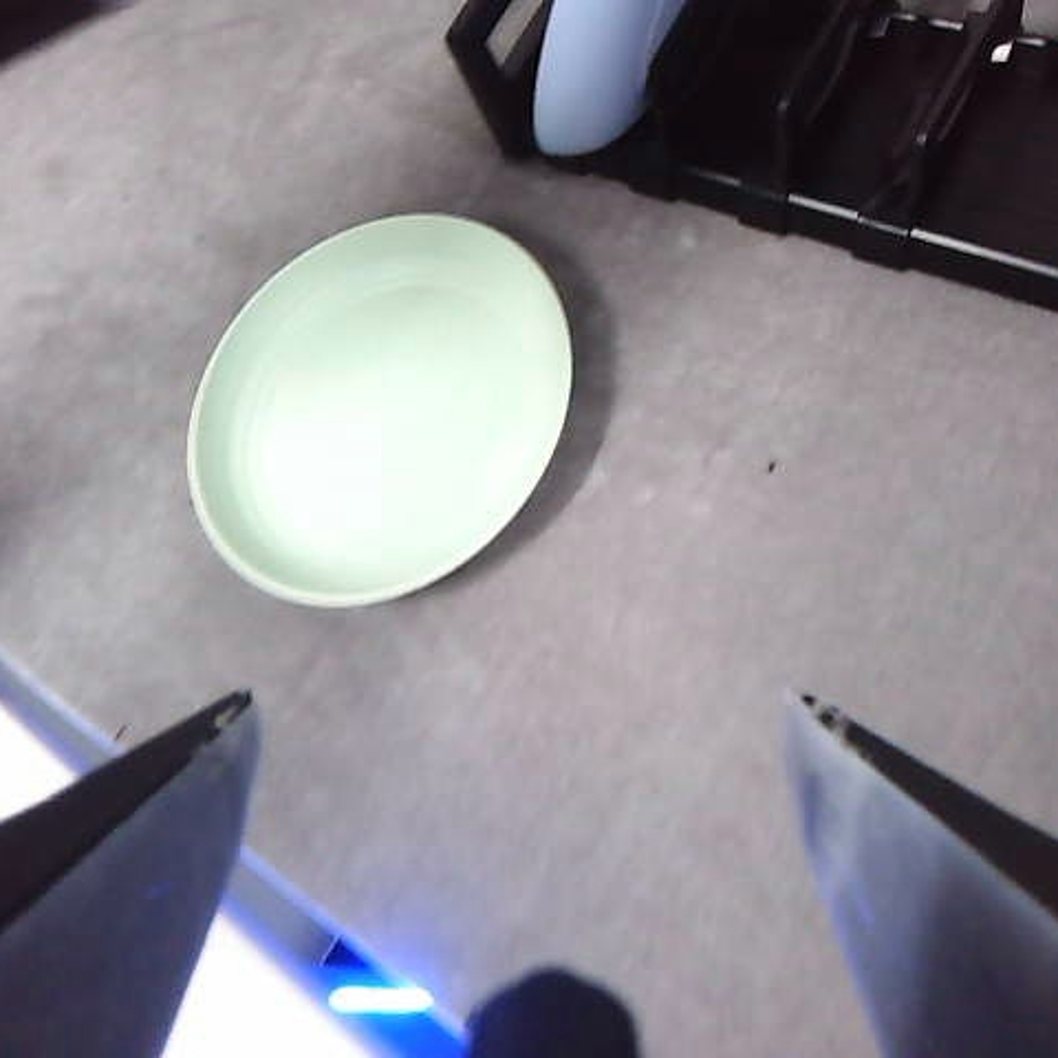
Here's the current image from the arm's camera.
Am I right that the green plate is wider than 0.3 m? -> No
